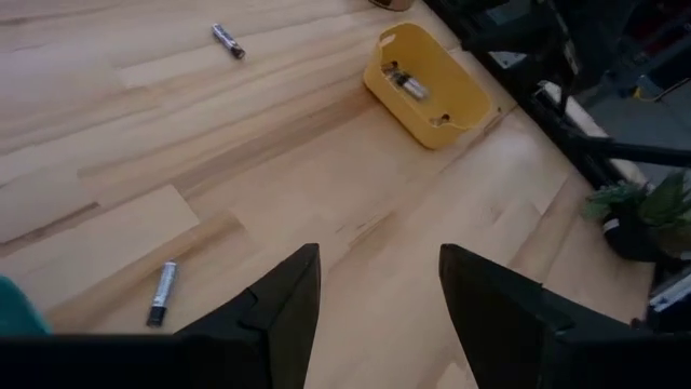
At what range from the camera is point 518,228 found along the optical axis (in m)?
0.445

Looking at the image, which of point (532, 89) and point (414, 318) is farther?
point (532, 89)

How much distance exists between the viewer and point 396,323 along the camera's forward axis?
1.029ft

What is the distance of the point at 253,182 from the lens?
31.5cm

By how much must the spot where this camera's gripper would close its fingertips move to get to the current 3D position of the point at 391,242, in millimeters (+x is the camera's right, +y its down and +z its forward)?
(33, 26, 241)

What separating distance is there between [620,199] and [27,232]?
68.2 cm

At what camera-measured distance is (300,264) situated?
0.089 metres

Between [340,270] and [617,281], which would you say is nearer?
[340,270]

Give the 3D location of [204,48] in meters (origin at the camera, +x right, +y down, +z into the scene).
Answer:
(-0.147, -0.154, 0.358)

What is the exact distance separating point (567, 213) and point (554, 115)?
0.583ft

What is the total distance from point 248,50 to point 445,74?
0.253 metres

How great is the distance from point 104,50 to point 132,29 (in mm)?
38

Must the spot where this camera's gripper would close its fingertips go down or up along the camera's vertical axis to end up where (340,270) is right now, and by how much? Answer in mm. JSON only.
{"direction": "down", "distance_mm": 46}

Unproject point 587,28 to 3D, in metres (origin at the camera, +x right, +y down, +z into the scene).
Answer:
(0.213, -0.150, 0.307)

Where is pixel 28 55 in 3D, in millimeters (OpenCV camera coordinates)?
(-257, -114, 279)

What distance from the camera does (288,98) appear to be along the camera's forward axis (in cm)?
37.6

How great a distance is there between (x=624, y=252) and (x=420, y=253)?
36.2cm

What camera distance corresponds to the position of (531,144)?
551 millimetres

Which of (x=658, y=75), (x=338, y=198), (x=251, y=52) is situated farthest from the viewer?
(x=658, y=75)

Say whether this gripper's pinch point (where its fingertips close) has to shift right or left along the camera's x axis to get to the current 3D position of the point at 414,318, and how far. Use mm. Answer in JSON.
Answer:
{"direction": "right", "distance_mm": 51}

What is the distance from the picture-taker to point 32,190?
240mm

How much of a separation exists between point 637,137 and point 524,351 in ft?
12.536

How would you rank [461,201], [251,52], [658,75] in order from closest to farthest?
[251,52]
[461,201]
[658,75]

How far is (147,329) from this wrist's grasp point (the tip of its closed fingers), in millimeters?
203

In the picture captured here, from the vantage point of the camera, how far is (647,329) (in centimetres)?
46.2

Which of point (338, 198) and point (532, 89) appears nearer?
point (338, 198)

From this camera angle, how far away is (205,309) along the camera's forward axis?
0.832 feet
